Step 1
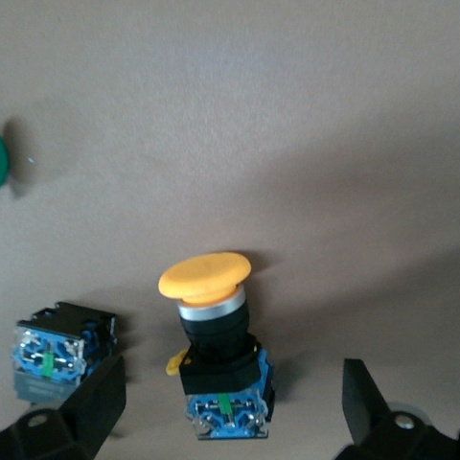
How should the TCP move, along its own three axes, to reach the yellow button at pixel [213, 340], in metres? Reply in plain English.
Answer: 0.009 m left, 0.017 m up and 0.012 m back to get there.
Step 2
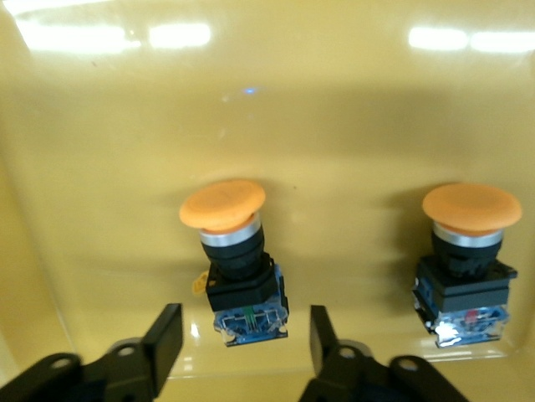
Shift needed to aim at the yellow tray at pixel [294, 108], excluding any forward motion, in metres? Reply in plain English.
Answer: Shift it 0.022 m right and 0.104 m up.
